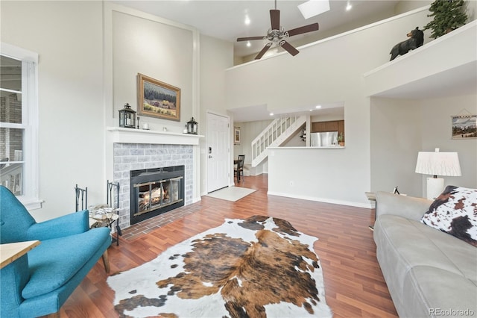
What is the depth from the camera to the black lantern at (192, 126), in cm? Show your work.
Edges: (192, 116), (192, 134)
Actual size across the line of sight ~ 39.3 cm
Size in pixels = 134 - 116 = 18 px
Focal length ~ 180 px
Depth = focal length * actual size / size in pixels = 180 * 39.3 / 18 = 393.0 cm
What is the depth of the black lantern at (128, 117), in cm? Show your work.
Edges: (127, 103), (127, 127)
Actual size across the line of sight ~ 39.1 cm
Size in pixels = 127 - 103 = 24 px
Depth = focal length * actual size / size in pixels = 180 * 39.1 / 24 = 293.2 cm
